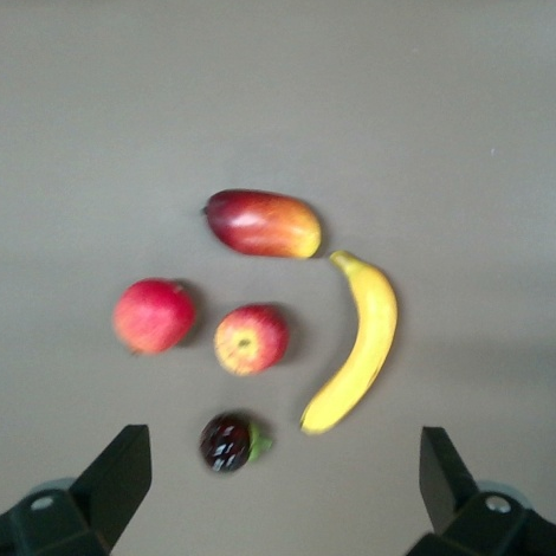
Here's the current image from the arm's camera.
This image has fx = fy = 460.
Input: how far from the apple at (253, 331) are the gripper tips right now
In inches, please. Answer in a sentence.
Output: The distance separating the apple at (253, 331) from the fingertips is 11.2 in.
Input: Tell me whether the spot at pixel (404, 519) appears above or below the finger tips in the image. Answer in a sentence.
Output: The spot at pixel (404, 519) appears below the finger tips in the image.
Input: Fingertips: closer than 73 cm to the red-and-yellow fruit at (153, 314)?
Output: yes
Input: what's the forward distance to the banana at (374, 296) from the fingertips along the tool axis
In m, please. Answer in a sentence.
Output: In the gripper's forward direction, the gap from the tips to the banana at (374, 296) measures 0.288 m.
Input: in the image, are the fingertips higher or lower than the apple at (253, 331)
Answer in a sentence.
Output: The fingertips are lower in the image.
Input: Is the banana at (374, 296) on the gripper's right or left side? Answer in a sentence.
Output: Relative to the end effector, the banana at (374, 296) falls on the right.
